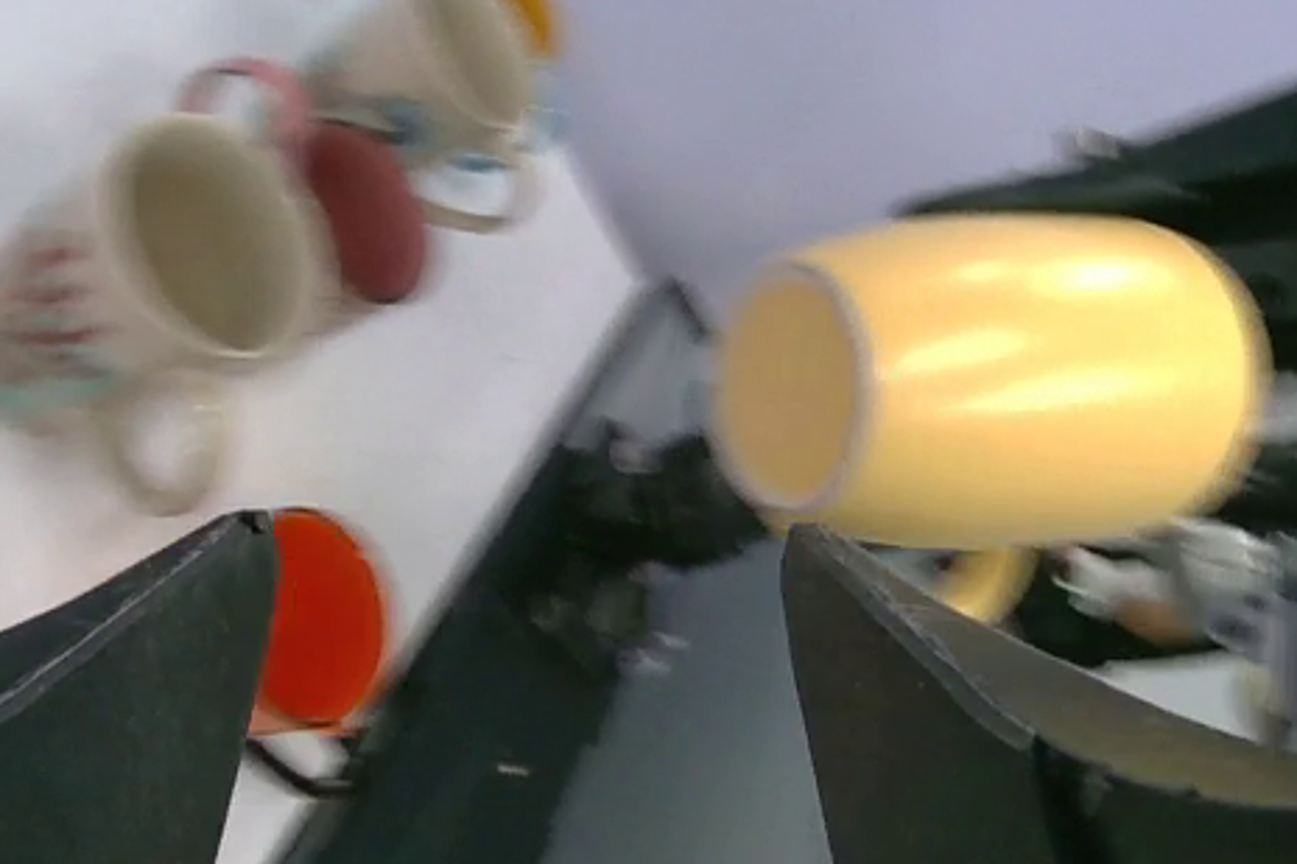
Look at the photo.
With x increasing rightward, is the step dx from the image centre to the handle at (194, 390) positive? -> no
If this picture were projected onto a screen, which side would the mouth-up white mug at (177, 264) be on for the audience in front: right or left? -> left
